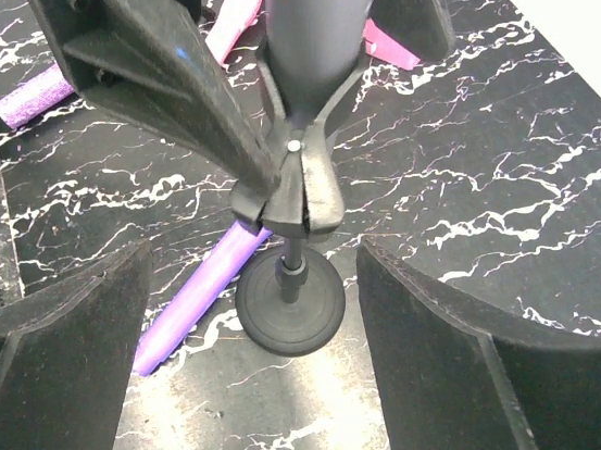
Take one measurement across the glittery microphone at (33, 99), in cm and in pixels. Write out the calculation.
Physical size ≈ 3.7 cm
Edges: (24, 85), (41, 112)
Apparent size = √((41 - 24)² + (112 - 85)²) = 32 px
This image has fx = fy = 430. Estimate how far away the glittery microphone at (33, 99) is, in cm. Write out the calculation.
Depth = focal length · physical size / apparent size = 430 · 3.7 / 32 = 49.7 cm
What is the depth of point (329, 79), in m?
0.149
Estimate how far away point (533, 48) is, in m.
0.543
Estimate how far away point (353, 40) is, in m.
0.141
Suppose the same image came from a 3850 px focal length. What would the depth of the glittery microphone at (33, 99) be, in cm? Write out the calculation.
Depth = focal length · physical size / apparent size = 3850 · 3.7 / 32 = 445.2 cm
